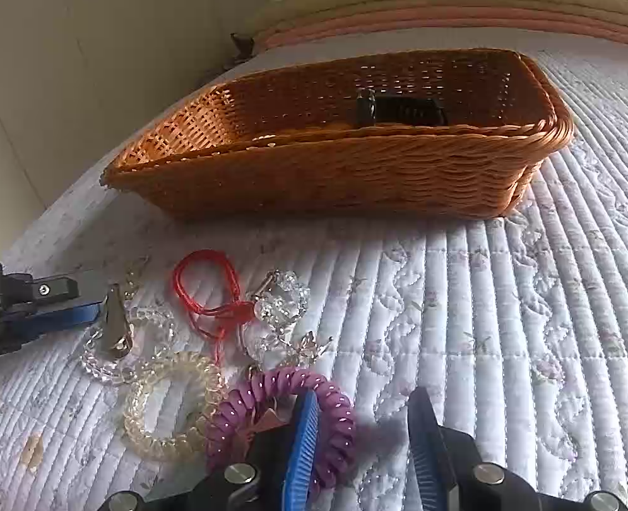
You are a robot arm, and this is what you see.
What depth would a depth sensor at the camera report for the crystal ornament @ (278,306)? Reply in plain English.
From where the picture was taken, the crystal ornament @ (278,306) is about 17.9cm away.
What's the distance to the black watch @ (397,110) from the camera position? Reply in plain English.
The black watch @ (397,110) sits 23.1cm from the camera.
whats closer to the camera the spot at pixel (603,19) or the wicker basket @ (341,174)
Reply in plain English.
Between the spot at pixel (603,19) and the wicker basket @ (341,174), the lens is nearest to the wicker basket @ (341,174).
